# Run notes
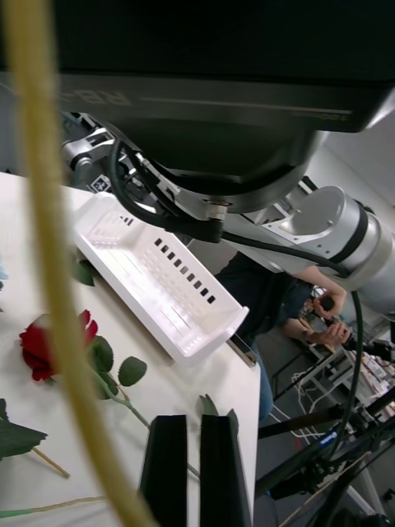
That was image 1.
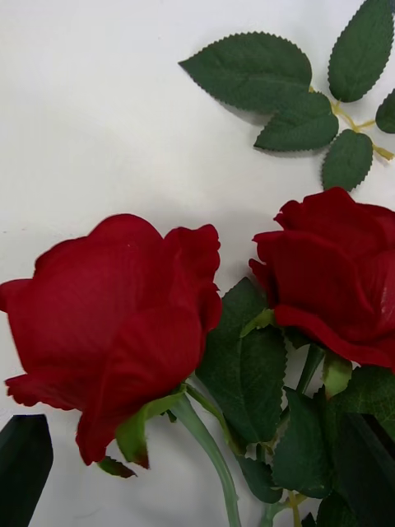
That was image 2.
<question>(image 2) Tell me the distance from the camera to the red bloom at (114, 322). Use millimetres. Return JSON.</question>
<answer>{"estimate_mm": 94}</answer>
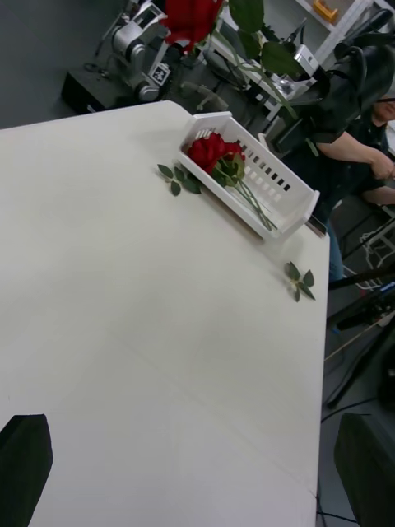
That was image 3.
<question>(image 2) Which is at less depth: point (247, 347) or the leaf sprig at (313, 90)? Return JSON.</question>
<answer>{"estimate": "point (247, 347)"}</answer>
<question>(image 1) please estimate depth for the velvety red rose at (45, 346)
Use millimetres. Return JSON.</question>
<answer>{"estimate_mm": 349}</answer>
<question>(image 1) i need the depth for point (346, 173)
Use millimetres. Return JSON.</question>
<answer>{"estimate_mm": 4944}</answer>
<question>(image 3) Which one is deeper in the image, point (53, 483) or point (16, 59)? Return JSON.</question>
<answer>{"estimate": "point (16, 59)"}</answer>
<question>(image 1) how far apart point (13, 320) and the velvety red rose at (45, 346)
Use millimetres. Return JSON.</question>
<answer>{"estimate_mm": 73}</answer>
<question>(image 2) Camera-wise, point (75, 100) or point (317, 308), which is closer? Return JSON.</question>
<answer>{"estimate": "point (317, 308)"}</answer>
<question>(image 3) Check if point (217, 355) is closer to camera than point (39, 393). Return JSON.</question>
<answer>{"estimate": false}</answer>
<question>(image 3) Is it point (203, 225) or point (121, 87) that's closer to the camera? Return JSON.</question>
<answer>{"estimate": "point (203, 225)"}</answer>
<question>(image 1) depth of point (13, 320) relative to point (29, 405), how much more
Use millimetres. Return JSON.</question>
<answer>{"estimate_mm": 67}</answer>
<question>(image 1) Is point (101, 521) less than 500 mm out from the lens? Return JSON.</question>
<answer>{"estimate": true}</answer>
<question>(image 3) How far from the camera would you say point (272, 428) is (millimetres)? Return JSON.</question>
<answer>{"estimate_mm": 467}</answer>
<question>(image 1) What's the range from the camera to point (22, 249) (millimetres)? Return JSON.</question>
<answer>{"estimate_mm": 506}</answer>
